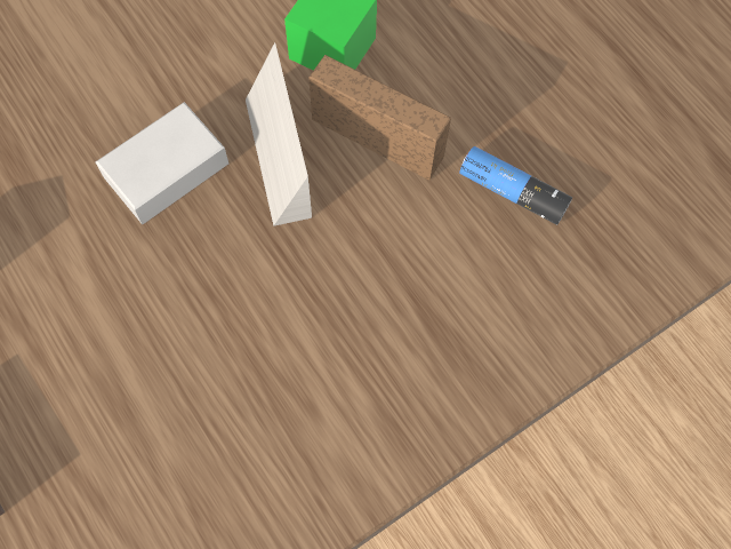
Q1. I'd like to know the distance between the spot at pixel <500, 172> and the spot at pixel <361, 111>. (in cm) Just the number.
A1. 9

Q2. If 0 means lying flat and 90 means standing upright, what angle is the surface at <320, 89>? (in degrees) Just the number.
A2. 89

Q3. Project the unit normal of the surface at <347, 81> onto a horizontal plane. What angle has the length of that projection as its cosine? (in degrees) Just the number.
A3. 90

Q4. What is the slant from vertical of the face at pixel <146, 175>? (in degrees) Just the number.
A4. 90

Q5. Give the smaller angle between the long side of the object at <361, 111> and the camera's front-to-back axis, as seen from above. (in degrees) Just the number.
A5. 62

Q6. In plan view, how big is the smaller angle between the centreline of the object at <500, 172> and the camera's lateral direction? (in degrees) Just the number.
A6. 31

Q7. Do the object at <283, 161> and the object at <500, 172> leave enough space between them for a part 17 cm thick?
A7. no

